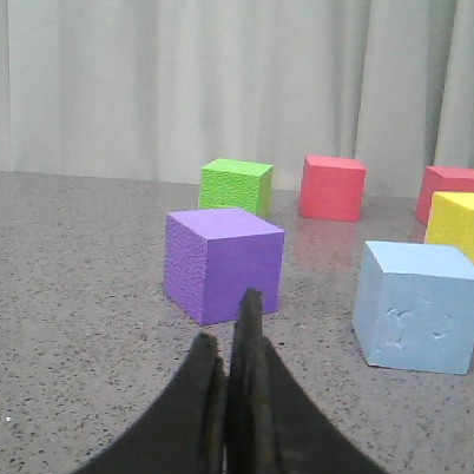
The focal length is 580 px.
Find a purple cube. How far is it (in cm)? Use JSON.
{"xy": [222, 251], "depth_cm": 36.1}
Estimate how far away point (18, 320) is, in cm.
35.9
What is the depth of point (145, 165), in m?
0.748
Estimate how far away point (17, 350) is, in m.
0.324
